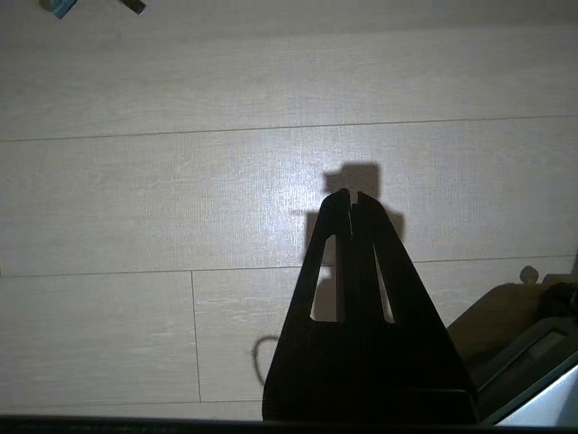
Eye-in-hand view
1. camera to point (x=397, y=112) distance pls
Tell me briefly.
54.2 cm or so.
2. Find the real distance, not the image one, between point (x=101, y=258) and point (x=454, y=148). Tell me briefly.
About 53.6 cm, straight-line.
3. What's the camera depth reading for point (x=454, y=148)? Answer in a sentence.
It's 53.7 cm away.
